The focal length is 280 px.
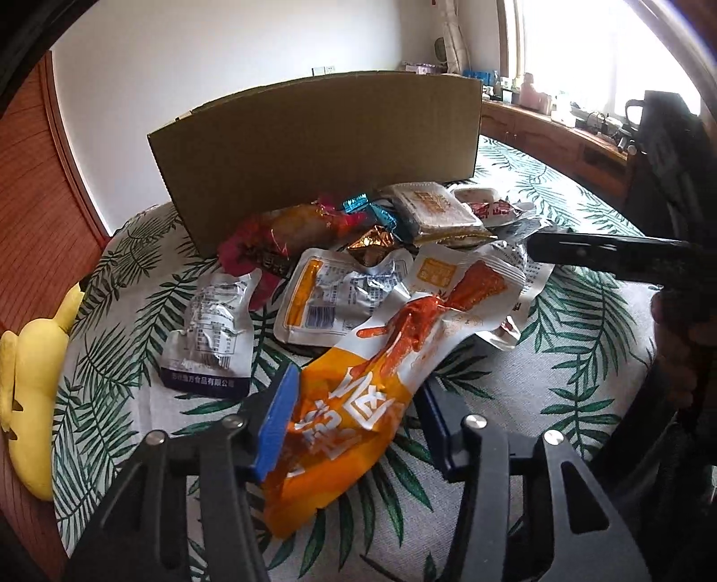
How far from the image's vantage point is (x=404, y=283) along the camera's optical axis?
0.517 feet

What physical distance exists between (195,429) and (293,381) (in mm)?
71

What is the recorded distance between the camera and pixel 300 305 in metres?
0.155

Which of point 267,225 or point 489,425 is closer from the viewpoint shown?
point 489,425

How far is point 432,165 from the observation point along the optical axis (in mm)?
247

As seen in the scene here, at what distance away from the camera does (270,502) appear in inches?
3.00

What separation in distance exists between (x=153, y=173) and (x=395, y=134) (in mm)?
2025

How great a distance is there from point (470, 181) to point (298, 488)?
1.047ft

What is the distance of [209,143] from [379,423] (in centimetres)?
19.7

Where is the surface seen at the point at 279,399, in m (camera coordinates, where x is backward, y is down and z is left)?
(-0.089, 0.036, 0.027)

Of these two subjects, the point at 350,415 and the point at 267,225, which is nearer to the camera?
the point at 350,415

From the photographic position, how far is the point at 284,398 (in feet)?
0.305

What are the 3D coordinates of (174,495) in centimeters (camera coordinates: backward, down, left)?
(-4.8, 5.4, 5.0)

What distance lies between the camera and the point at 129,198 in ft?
4.586

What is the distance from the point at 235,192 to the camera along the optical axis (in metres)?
0.187

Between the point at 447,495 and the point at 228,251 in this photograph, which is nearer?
the point at 447,495

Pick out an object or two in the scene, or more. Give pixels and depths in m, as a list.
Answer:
- cardboard box (314, 148): 0.189 m
- orange snack packet (359, 390): 0.098 m

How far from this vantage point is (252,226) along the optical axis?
197 millimetres
